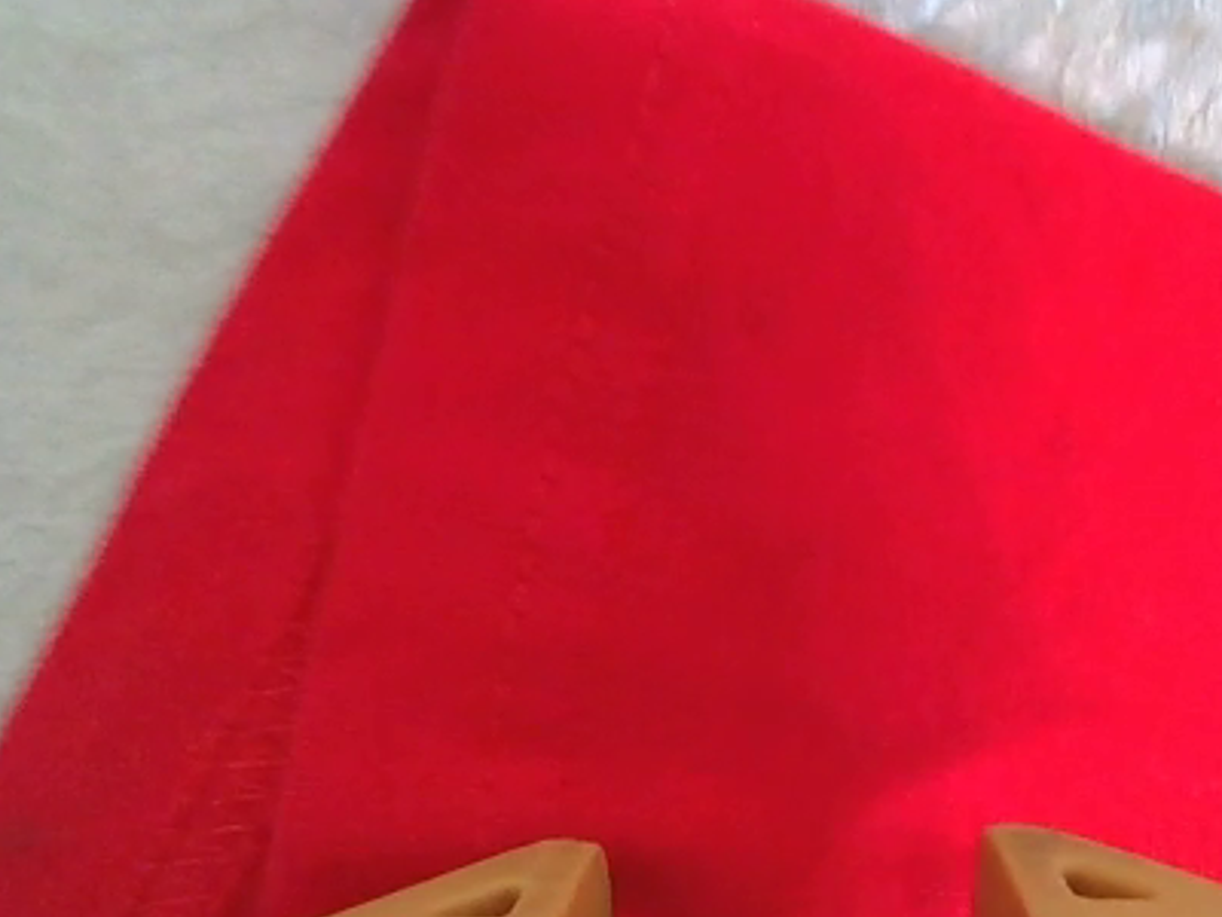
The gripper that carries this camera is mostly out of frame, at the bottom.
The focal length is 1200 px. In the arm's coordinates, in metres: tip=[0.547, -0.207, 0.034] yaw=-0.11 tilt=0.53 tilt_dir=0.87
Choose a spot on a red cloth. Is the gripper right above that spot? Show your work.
Red cloth: pixel (728, 453)
Where the gripper would land: (751, 844)
Offset right in the picture ≈ -0.002 m
Offset up in the picture ≈ 0.034 m
Picture right, in the arm's axes = (cos(yaw), sin(yaw)) = (cos(-0.11), sin(-0.11)) = (0.994, -0.110)
Picture up, in the arm's axes = (-sin(yaw), cos(yaw)) = (0.110, 0.994)
Move = offset right * picture right + offset up * picture up = -0.002 * (0.994, -0.110) + 0.034 * (0.110, 0.994) = (0.002, 0.034) m
Goal = tip + move = (0.547, -0.207) + (0.002, 0.034) = (0.549, -0.173) m
Length of the move = sqrt(0.002^2 + 0.034^2) = 0.034 m
Lined up (within 0.02 m)? 0.034 >= 0.02, so no
